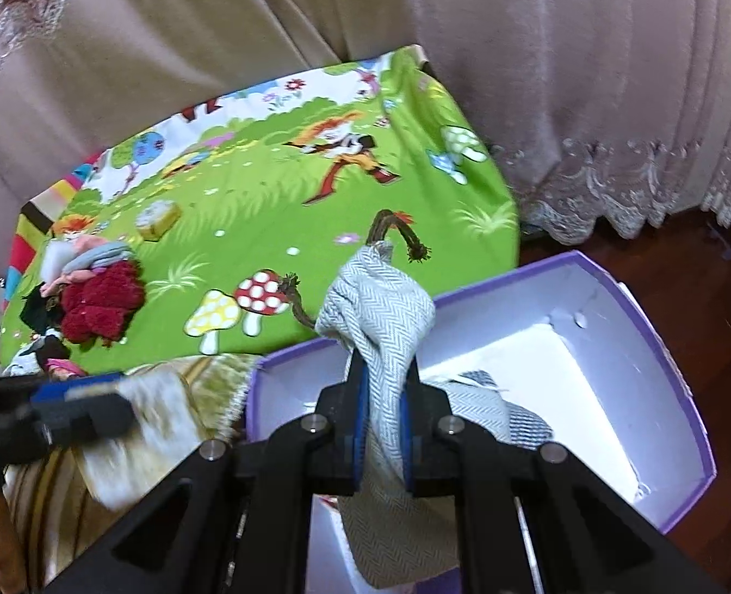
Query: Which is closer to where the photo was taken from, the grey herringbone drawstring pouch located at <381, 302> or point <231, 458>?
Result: Point <231, 458> is nearer.
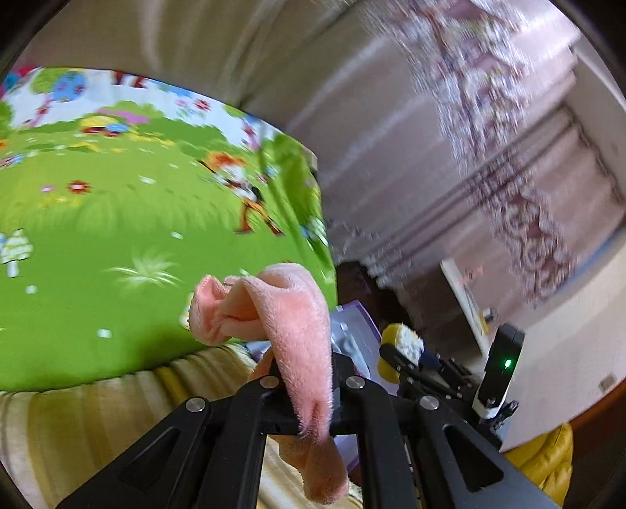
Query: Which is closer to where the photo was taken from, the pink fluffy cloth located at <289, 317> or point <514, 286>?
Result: The pink fluffy cloth located at <289, 317> is nearer.
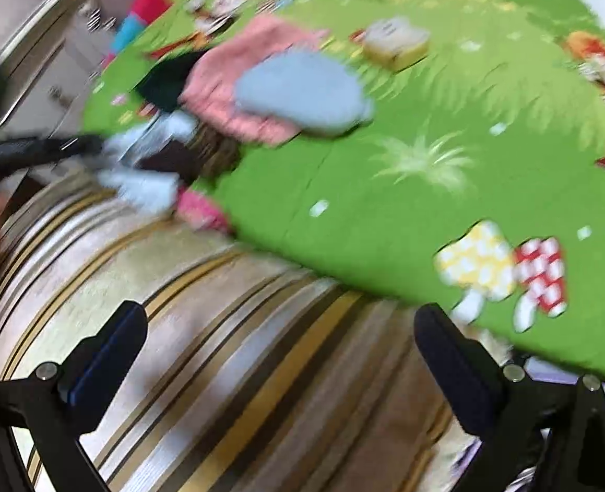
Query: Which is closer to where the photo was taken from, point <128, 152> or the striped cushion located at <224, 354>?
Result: The striped cushion located at <224, 354> is nearer.
